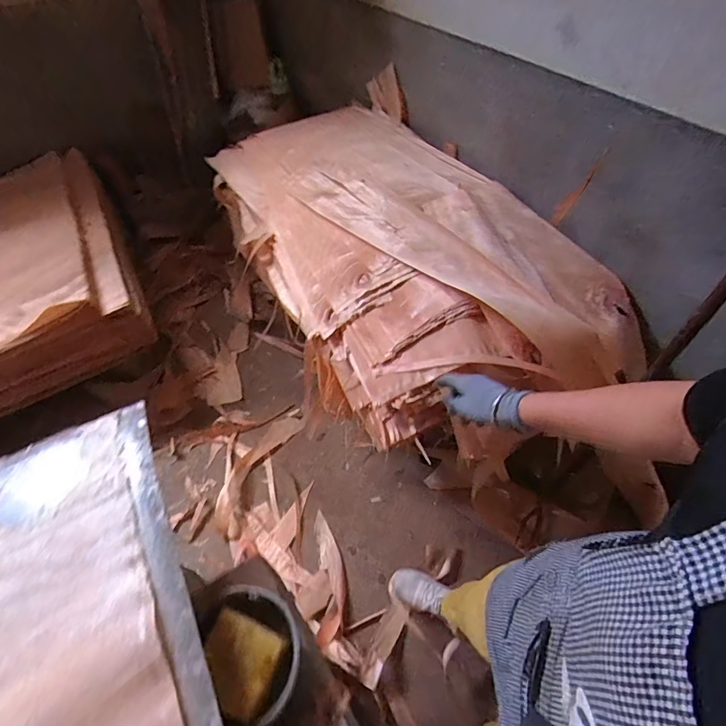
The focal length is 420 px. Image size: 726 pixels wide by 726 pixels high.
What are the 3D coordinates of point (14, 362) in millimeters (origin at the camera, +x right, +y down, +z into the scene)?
(-1180, -1, 1421)

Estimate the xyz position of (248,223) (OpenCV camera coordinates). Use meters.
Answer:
(-0.410, -0.498, 1.501)

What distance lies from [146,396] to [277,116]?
1620 mm

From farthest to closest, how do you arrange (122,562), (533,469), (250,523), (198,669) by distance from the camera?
(250,523), (533,469), (122,562), (198,669)

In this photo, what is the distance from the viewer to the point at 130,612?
1.794ft

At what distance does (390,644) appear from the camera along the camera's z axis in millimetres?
1128

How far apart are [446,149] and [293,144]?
1.679ft

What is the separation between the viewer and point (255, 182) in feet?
4.78

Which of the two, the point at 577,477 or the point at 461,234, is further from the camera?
the point at 577,477

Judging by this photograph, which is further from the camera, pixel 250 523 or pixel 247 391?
pixel 247 391

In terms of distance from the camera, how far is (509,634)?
1.900 ft

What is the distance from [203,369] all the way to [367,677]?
4.266 feet

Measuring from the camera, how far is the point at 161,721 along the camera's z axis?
1.569ft

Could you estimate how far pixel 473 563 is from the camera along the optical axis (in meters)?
1.28

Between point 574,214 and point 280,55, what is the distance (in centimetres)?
165.3

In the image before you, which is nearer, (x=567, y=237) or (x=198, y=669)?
(x=198, y=669)

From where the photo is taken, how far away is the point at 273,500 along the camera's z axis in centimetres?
145.5

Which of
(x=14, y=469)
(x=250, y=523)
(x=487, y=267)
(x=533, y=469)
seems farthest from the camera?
(x=250, y=523)

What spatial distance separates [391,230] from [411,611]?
3.416 feet

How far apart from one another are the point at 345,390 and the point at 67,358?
1.15 meters

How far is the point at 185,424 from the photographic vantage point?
1.77 metres

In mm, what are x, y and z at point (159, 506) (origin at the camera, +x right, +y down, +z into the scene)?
(-315, 222, 648)

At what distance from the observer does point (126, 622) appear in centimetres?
53.9
